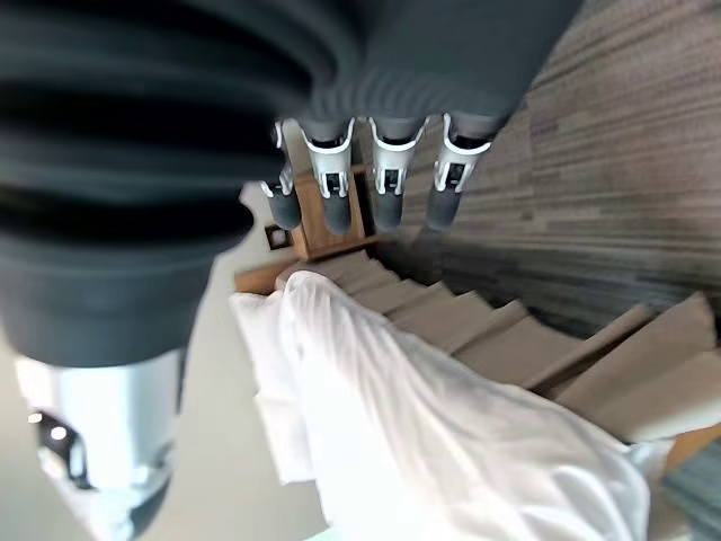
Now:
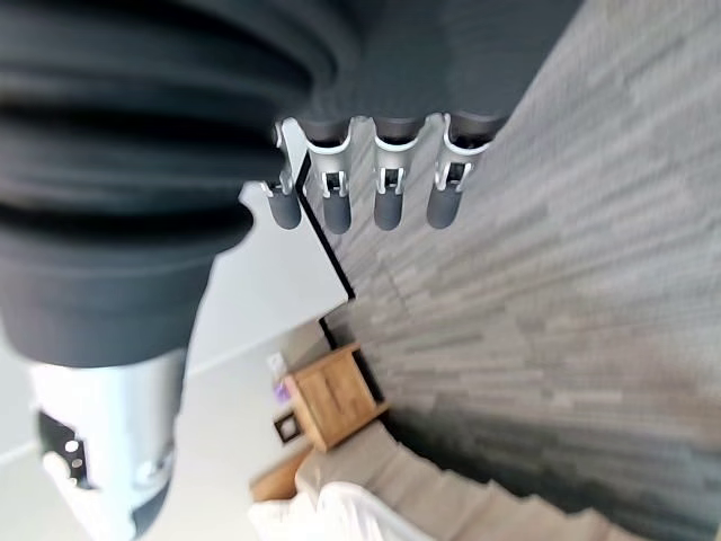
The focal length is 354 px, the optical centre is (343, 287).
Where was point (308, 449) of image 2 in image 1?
[293, 260]
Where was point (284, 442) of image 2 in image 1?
[272, 248]
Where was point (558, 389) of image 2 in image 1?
[540, 211]
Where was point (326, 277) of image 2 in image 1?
hidden
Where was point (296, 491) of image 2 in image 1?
[274, 290]
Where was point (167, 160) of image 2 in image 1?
on the gripper
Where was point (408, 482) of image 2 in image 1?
[369, 282]
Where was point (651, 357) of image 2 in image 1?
[649, 166]
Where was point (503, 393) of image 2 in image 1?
[485, 219]
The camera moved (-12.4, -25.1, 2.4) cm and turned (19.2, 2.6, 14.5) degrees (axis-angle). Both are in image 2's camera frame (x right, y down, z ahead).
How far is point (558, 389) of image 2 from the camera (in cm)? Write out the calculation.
In image 1: (540, 211)
Lens distortion: small
Corrected for the turn = (540, 211) rotated by (-19.2, -2.6, -14.5) degrees = (504, 288)
Disparity in y = 288 - 389 = -101 px
Pixels from centre = 288 - 287 = 1 px
Depth = (focal length × move down - pixels from centre × move ahead) / disparity = (354 × (-25.1) - 1 × 2.4) / (-101) = (-8885.4 - 2.4) / (-101) = -8887.8 / (-101) = 88.0 cm
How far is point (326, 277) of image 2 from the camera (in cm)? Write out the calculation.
In image 1: hidden, so can't triangulate
Estimated depth ≈ 155.0 cm
